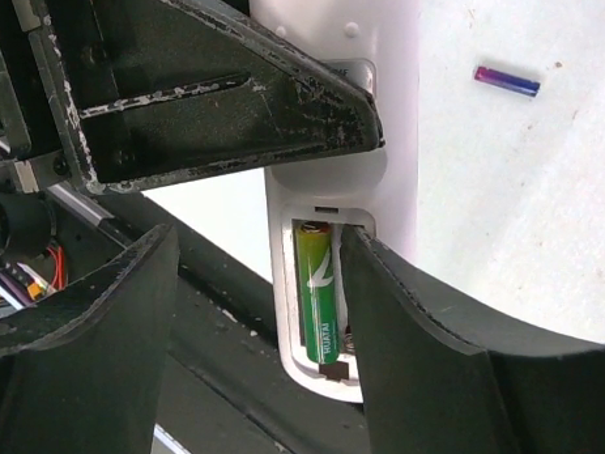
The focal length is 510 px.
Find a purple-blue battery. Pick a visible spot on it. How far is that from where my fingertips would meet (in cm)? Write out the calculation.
Where the fingertips would meet: at (258, 238), depth ≈ 14.9 cm
Purple-blue battery: at (485, 75), depth ≈ 36.6 cm
Forward = object depth - fingertip depth = 36.6 - 14.9 = 21.7 cm
Right of the fingertips ≈ 16.1 cm
Down from the fingertips ≈ -9.2 cm
Straight-line distance = sqrt(forward^2 + right^2 + down^2) = sqrt(21.7^2 + 16.1^2 + (-9.2)^2) = 28.5 cm
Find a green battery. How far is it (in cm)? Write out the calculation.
Position in the image: (314, 249)
Edges: (300, 293), (334, 291)
Size in the image = sqrt((334 - 300)^2 + (293 - 291)^2) = 34 px
Actual size ≈ 1.0 cm
Distance from the camera = focal length * actual size / size in the image = 510 * 1.0 / 34 = 15.0 cm
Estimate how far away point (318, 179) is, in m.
0.14
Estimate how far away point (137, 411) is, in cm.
10.1
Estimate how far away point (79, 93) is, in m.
0.14
